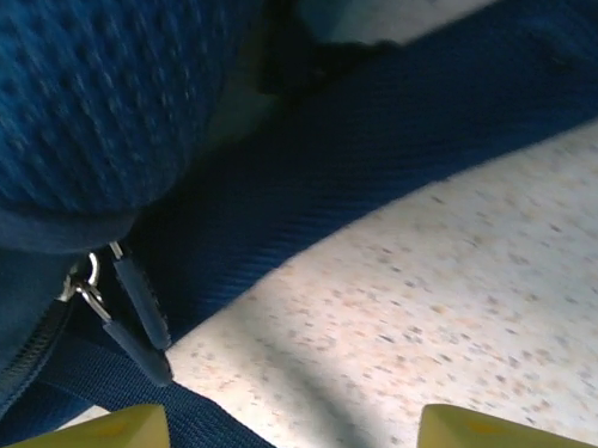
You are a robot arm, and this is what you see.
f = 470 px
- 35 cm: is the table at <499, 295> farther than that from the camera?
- no
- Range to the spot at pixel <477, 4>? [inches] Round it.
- It's about 7 in away.
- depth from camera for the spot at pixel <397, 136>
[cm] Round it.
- It's 18 cm away.
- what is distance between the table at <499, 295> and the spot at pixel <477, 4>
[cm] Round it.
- 11 cm or so.
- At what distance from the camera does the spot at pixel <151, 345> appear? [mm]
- Estimated at 167 mm.
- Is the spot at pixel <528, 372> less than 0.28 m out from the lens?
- yes
